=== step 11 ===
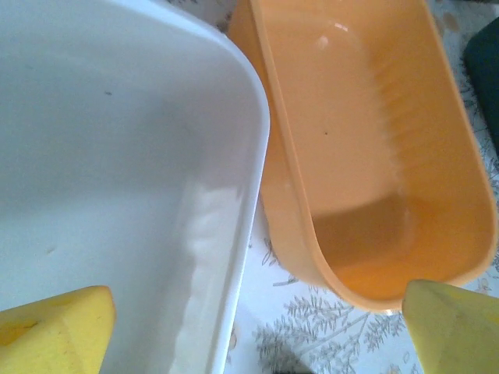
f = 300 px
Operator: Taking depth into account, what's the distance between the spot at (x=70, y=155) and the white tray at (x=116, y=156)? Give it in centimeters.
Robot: 2.4 cm.
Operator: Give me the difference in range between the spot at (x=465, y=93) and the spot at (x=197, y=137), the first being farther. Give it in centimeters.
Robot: 14.7 cm.
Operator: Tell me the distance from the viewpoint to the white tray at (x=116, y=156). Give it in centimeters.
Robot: 17.9 cm.
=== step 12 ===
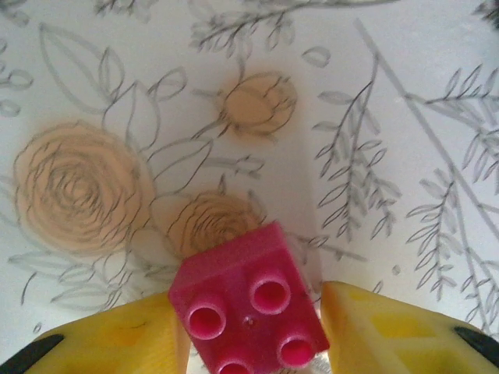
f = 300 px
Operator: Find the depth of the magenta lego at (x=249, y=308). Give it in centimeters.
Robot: 7.5 cm.
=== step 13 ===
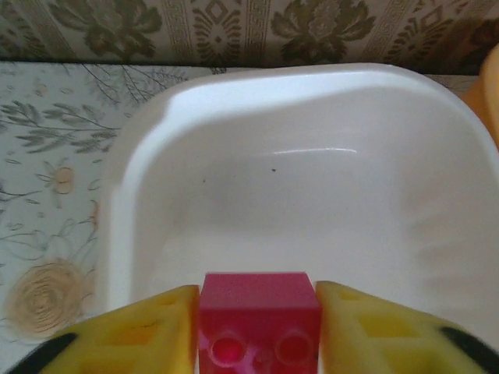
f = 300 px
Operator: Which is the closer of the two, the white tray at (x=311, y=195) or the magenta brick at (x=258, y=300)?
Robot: The magenta brick.
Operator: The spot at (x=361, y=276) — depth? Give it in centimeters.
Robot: 17.0 cm.
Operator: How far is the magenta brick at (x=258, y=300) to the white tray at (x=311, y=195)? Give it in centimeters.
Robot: 11.0 cm.
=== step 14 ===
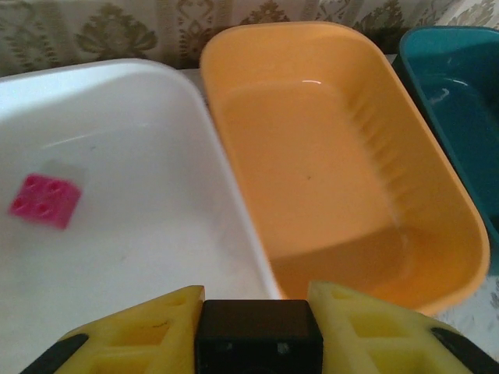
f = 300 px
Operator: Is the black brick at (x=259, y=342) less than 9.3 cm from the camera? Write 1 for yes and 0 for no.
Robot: 1
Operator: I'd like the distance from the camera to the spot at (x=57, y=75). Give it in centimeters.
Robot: 20.2 cm.
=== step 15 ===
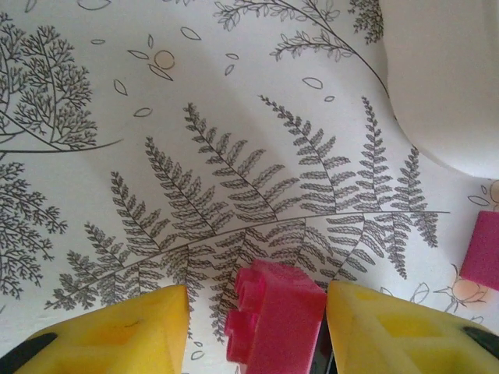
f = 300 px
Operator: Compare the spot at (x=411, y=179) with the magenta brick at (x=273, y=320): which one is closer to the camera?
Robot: The magenta brick at (x=273, y=320).
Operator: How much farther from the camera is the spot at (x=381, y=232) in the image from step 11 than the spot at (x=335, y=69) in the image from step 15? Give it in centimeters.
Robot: 12.0 cm.
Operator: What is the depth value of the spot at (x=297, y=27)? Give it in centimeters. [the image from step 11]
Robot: 26.0 cm.
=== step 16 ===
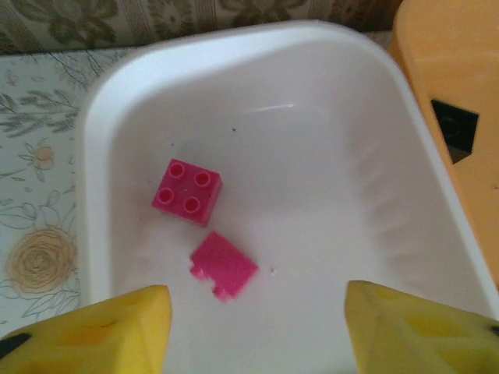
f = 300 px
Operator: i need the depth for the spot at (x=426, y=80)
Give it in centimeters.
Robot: 22.8 cm.
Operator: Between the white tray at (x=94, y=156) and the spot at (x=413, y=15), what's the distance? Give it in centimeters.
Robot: 19.7 cm.
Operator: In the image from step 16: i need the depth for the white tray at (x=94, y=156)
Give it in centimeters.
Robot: 14.7 cm.
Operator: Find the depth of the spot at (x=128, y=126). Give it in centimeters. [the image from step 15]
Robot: 11.3 cm.
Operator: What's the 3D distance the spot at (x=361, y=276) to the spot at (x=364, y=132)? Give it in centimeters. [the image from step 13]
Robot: 8.5 cm.
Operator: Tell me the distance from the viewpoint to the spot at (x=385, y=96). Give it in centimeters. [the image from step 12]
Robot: 8.4 cm.
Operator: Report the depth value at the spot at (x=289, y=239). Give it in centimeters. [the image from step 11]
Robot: 17.1 cm.
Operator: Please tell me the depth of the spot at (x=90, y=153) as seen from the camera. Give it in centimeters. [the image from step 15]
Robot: 11.1 cm.
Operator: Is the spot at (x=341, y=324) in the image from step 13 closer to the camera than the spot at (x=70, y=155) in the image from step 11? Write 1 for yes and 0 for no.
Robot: 1
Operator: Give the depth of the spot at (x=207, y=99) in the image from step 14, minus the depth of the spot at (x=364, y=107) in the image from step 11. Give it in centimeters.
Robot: -5.7 cm.
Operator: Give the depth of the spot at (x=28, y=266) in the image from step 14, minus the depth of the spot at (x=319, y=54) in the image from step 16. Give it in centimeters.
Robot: 2.9 cm.
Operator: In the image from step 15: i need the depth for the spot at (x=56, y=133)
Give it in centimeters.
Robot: 10.9 cm.
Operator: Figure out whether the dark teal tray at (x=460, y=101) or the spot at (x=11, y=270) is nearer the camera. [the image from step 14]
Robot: The spot at (x=11, y=270).
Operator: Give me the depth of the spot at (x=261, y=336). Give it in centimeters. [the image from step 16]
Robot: 17.5 cm.
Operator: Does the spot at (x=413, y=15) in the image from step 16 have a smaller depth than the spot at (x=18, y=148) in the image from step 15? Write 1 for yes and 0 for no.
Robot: 0
